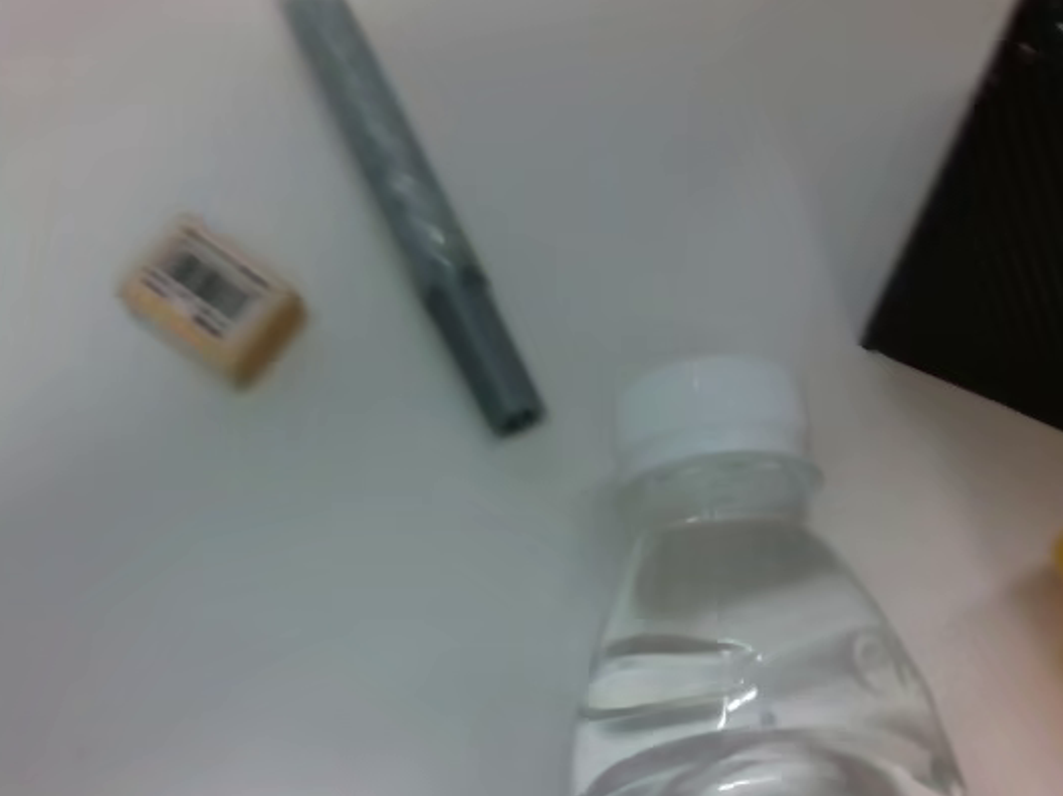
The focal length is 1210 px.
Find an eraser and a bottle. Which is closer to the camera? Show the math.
Eraser: at (216, 302), depth ~ 24.4 cm
Bottle: at (770, 790), depth ~ 17.5 cm
Depths: 17.5 < 24.4
Answer: bottle
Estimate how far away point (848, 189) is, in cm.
25.5
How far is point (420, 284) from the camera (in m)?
0.24
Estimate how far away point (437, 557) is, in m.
0.23
